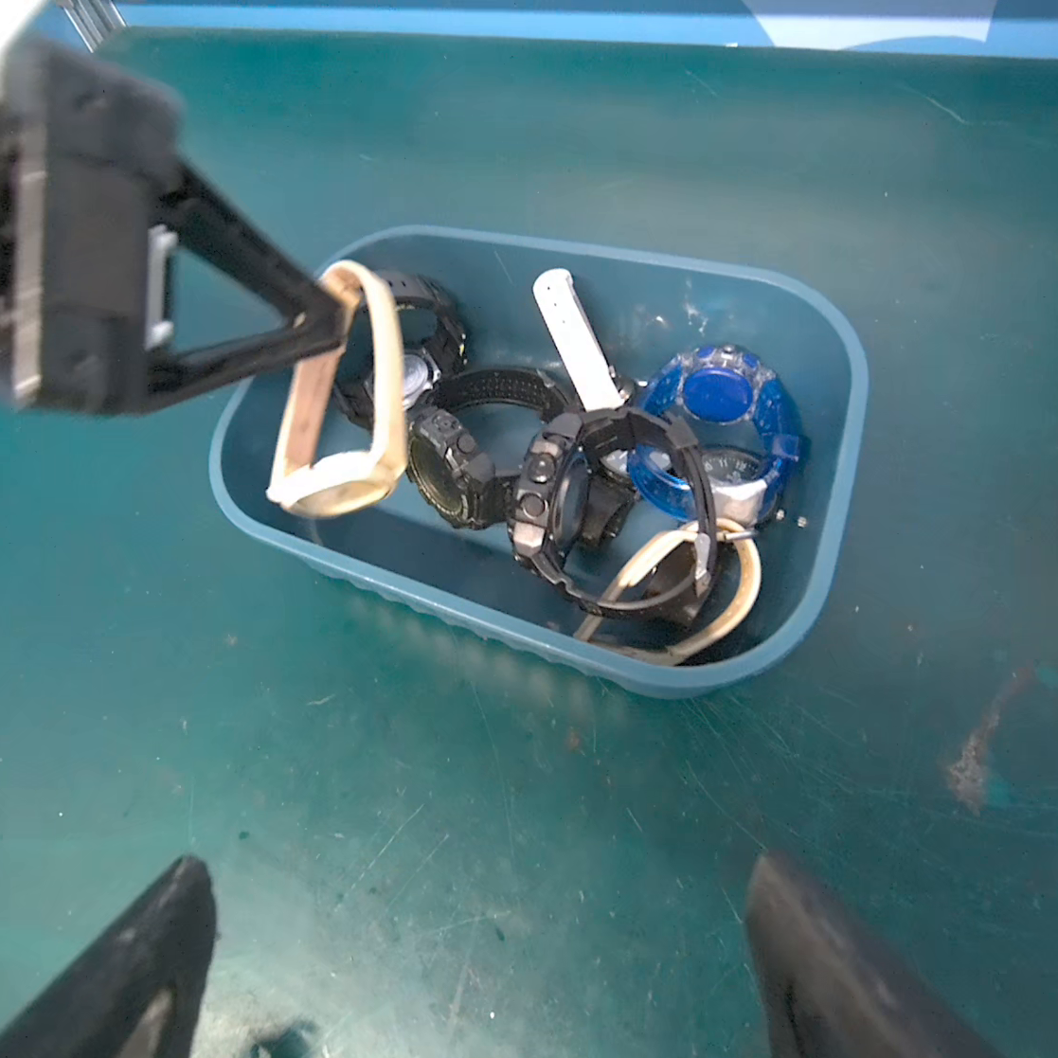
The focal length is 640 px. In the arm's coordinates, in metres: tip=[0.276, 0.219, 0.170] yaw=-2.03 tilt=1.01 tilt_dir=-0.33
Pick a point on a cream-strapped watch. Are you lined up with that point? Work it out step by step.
Cream-strapped watch: pixel (342, 483)
Where the gripper would land, going straight down: (551, 936)
Gap right in the image ≈ -0.061 m
Gap up in the image ≈ 0.133 m
Image right, in the arm's axes = (cos(yaw), sin(yaw)) = (cos(-2.03), sin(-2.03)) = (-0.443, -0.896)
Image up, in the arm's axes = (-sin(yaw), cos(yaw)) = (0.896, -0.443)
Move = gap right × image right + gap up × image up = -0.061 × (-0.443, -0.896) + 0.133 × (0.896, -0.443) = (0.146, -0.004) m
New position = tip + move = (0.276, 0.219) + (0.146, -0.004) = (0.422, 0.215) m
Distance to move = √(0.146² + (-0.004)²) = 0.146 m
Lined up (within 0.02 m)? 0.146 ≥ 0.02, so no
